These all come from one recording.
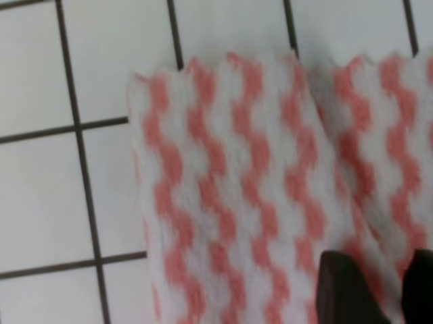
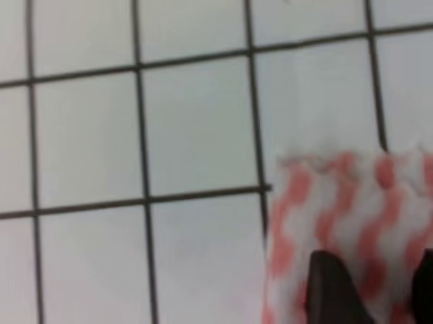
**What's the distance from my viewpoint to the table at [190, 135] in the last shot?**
14.1 cm

